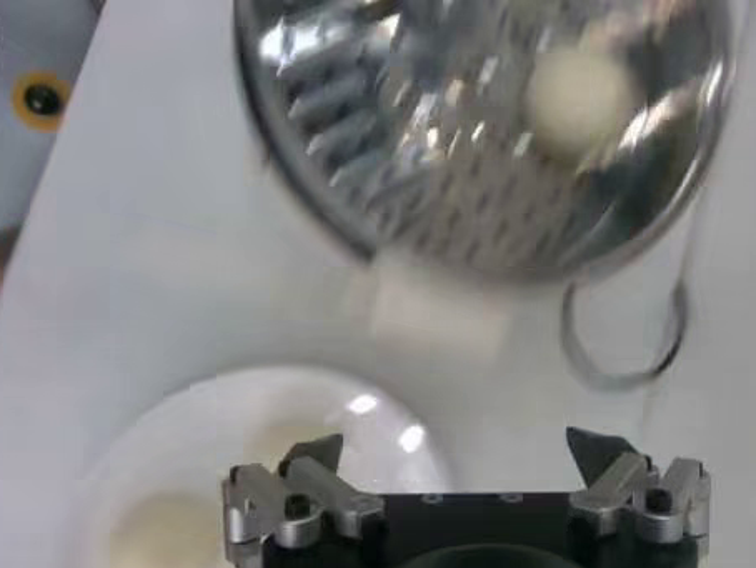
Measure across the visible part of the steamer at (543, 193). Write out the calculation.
Actual size ≈ 23.8 cm
Opposite edges: (297, 193), (693, 193)
Size in pixels = 693 - 297 = 396 px
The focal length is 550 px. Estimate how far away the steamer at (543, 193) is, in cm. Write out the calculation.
Distance from the camera = focal length · actual size / size in pixels = 550 · 23.8 / 396 = 33.1 cm
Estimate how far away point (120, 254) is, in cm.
42.5
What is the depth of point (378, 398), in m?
0.476
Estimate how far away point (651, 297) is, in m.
0.591
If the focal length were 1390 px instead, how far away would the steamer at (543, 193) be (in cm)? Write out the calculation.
Distance from the camera = focal length · actual size / size in pixels = 1390 · 23.8 / 396 = 83.5 cm
